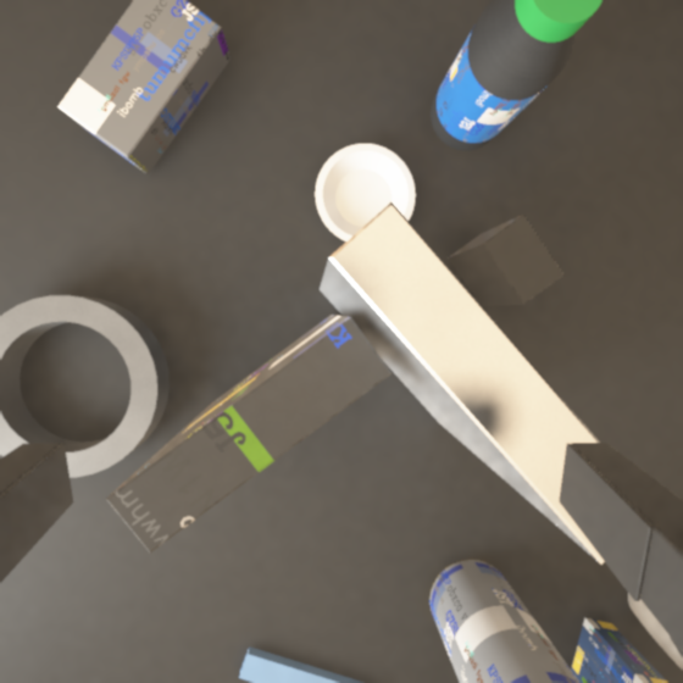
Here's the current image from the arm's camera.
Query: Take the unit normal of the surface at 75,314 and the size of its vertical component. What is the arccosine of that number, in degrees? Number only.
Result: 0
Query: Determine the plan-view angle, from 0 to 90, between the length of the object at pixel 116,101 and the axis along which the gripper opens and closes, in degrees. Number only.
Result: 54
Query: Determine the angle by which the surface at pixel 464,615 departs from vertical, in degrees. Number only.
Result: 0
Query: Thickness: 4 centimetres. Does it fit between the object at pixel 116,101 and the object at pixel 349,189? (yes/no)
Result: yes
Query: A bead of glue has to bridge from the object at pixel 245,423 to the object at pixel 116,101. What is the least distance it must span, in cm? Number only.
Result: 14
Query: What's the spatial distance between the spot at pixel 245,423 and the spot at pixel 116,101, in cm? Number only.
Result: 21
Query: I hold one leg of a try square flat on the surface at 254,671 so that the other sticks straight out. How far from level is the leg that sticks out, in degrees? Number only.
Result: 90
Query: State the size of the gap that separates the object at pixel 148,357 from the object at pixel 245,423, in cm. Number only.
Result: 3
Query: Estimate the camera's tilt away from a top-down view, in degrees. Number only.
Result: 5
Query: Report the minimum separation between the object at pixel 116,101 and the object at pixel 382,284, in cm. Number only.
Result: 13
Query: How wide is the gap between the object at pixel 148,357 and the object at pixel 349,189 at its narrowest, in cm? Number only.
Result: 13
